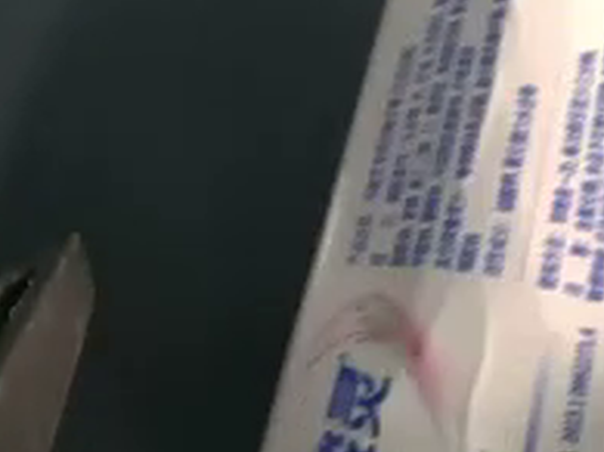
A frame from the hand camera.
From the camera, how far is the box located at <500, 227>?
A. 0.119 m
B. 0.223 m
A

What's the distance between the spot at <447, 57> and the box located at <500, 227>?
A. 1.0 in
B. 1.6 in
A

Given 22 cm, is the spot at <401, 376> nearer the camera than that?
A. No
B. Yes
B

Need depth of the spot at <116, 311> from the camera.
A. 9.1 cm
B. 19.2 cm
B

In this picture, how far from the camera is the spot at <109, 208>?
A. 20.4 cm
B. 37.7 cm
A

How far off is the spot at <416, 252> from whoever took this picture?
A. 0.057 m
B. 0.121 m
B

